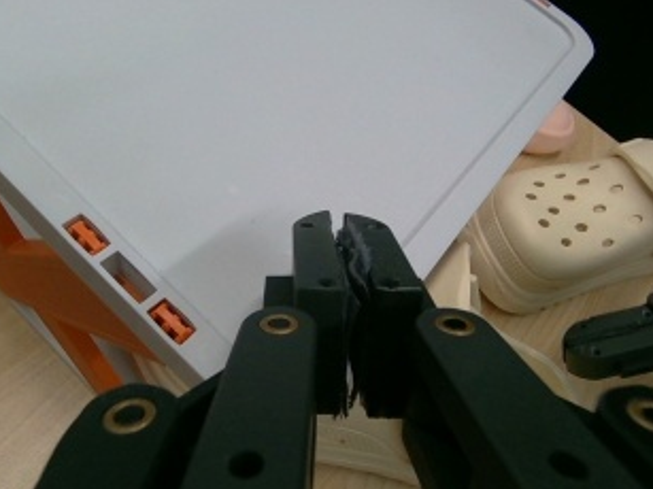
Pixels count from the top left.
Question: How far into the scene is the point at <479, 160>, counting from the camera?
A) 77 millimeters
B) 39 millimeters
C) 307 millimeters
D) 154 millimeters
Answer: D

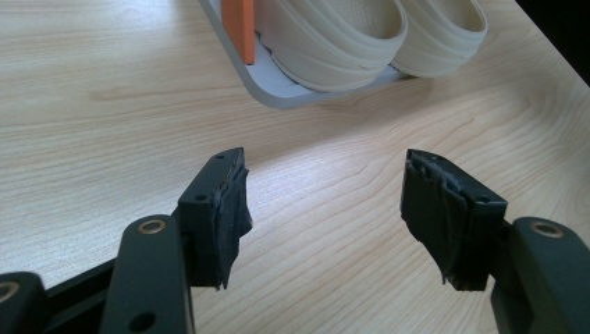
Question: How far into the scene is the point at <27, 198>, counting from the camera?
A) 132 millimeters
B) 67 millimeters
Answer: A

